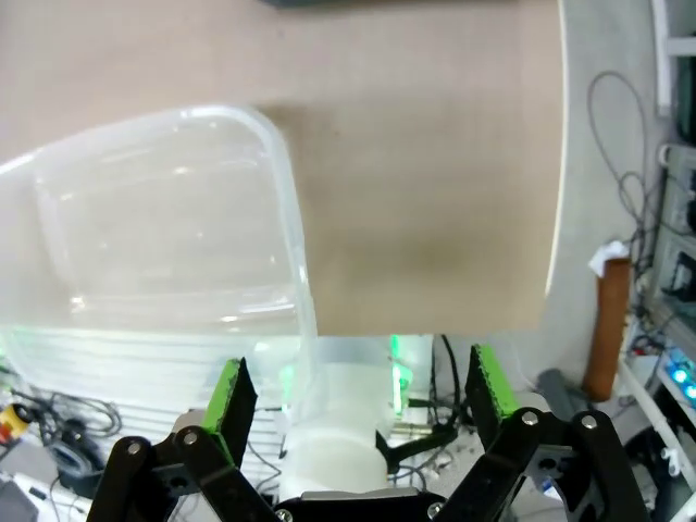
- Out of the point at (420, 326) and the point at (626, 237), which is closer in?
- The point at (420, 326)
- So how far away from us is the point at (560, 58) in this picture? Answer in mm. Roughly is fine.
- 250 millimeters
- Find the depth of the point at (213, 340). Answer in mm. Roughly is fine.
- 374 millimeters
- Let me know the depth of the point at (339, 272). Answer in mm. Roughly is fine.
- 336 millimeters
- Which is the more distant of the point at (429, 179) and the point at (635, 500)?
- The point at (429, 179)
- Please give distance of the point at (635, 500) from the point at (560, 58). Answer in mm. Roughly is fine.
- 309 millimeters
